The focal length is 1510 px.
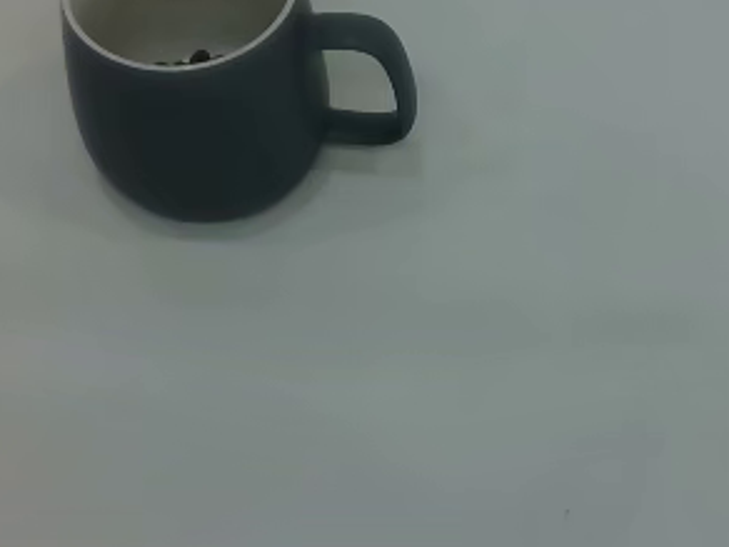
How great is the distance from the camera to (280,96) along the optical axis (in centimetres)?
52.2

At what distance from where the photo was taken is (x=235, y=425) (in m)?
0.51

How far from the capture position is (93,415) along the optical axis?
20.27 inches

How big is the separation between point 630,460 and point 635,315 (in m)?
0.06

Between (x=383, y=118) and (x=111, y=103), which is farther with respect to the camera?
(x=383, y=118)

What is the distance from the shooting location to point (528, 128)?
0.57m

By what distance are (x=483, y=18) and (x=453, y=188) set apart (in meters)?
0.08

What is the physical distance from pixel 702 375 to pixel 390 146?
0.479 ft

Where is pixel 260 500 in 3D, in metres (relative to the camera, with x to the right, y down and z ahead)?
(-0.034, 0.074, 0.495)

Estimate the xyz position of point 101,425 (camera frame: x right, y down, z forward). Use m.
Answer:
(-0.088, 0.051, 0.513)

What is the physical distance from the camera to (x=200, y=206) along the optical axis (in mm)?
547

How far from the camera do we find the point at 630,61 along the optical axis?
0.59 meters

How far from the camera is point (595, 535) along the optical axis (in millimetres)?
484

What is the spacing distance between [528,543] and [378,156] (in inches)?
6.42

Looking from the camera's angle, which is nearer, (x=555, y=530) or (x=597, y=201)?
(x=555, y=530)

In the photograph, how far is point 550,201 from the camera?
55.5cm

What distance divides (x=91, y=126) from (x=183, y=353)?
8.6cm

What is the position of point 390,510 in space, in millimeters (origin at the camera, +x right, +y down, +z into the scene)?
(8, 77, 492)

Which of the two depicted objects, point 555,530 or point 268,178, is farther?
point 268,178

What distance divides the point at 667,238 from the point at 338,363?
0.421 feet

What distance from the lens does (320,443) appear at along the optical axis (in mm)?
506
